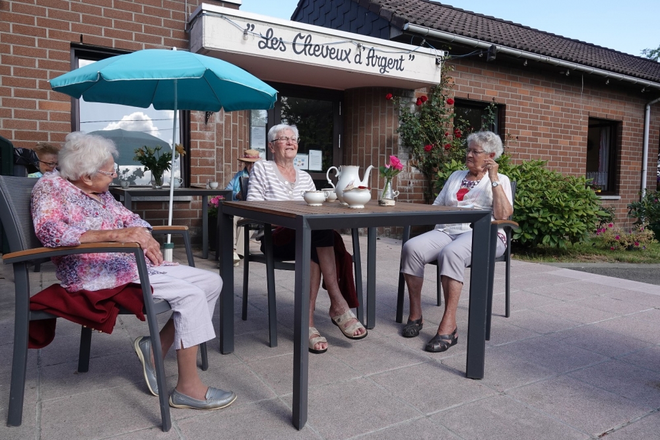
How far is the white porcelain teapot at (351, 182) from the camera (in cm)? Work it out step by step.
Endpoints: (325, 177), (369, 177)
Real span ≈ 22.4 cm
Span in the image = 369 − 325 = 44 px
Focal length ≈ 490 px
Depth = focal length × real span / span in the image = 490 × 22.4 / 44 = 249.5 cm
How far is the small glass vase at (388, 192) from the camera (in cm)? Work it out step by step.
Endpoints: (390, 180), (390, 206)
Real span ≈ 14.4 cm
Span in the image = 206 − 180 = 26 px
Depth = focal length × real span / span in the image = 490 × 14.4 / 26 = 271.4 cm
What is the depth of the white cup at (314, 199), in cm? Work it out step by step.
Endpoints: (303, 198), (326, 198)
Real span ≈ 11.1 cm
Span in the image = 326 − 303 = 23 px
Depth = focal length × real span / span in the image = 490 × 11.1 / 23 = 236.5 cm
